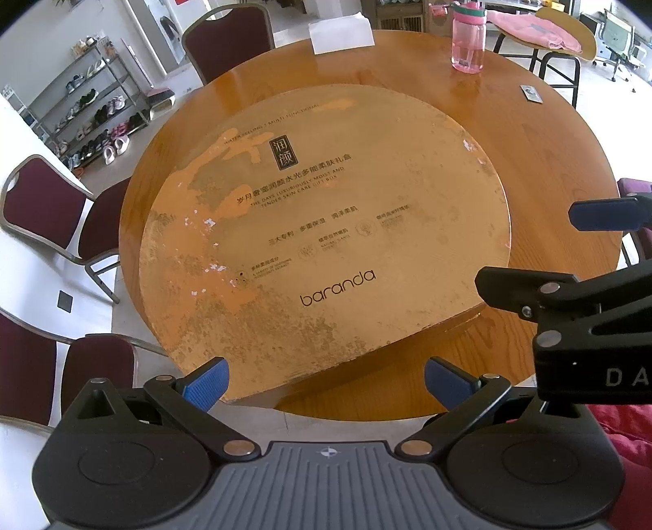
Distance between the small flat packet at (x=532, y=94) and the spot at pixel (x=251, y=62) please
I need it in cm. Tell me briefly.
Answer:
Roughly 72.0 centimetres in a straight line.
How long would a straight line from the round wooden table at (x=549, y=162) to the spot at pixel (x=118, y=126) be, in cm? Tell me briefly.
Answer:
~321.7 centimetres
